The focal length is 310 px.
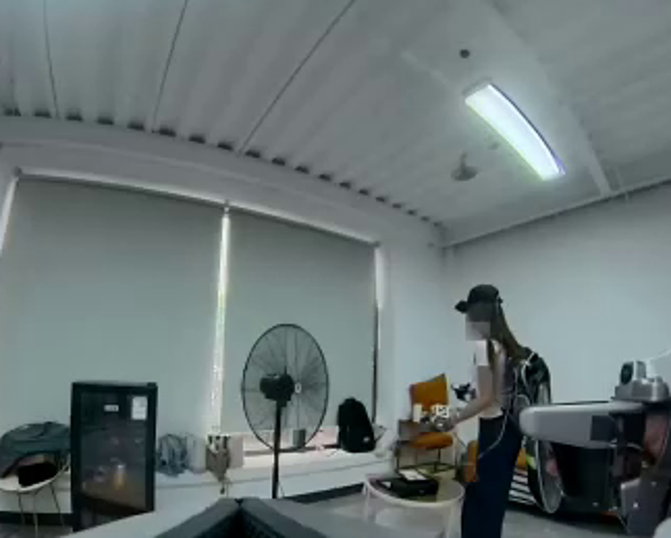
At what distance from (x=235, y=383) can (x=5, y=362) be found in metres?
1.807

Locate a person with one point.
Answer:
[489, 412]

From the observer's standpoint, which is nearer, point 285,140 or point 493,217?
point 285,140

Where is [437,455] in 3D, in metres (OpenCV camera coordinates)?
(1.240, 1.966, 3.164)

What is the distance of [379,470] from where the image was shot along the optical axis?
2.739 metres

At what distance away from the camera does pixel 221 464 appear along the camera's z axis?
1.841 meters

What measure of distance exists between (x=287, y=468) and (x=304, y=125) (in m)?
2.702

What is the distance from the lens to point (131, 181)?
86.27 inches

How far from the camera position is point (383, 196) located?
3478mm

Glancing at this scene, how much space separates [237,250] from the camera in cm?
271.4

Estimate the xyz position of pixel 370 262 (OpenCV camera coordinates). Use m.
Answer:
(0.399, -0.073, 3.714)

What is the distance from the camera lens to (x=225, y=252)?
2.634 meters

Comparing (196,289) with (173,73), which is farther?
(196,289)

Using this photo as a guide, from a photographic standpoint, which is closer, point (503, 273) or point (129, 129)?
point (129, 129)

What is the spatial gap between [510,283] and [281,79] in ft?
9.589

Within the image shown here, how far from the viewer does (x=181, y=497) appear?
1605 mm

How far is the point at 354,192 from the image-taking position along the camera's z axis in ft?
11.019

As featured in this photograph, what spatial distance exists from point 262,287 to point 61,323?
5.588 feet
